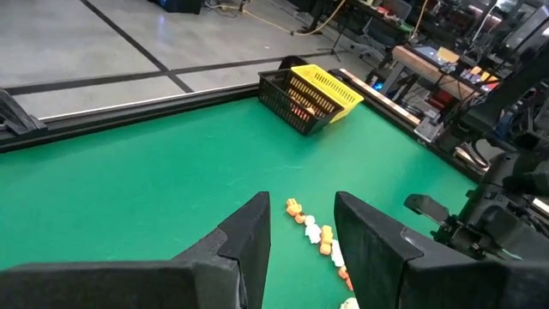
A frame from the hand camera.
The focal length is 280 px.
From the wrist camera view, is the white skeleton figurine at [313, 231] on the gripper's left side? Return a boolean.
False
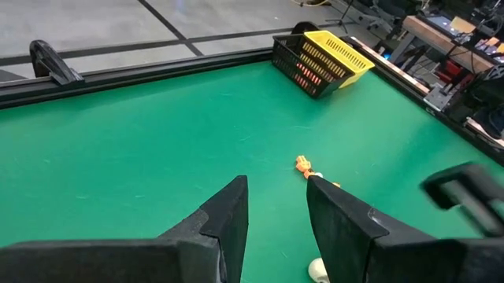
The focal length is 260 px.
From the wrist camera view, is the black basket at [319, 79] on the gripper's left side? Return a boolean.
False
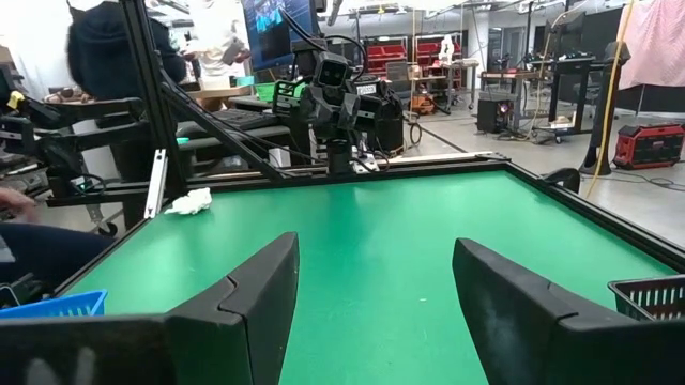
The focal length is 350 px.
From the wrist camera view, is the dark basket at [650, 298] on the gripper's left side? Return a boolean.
False
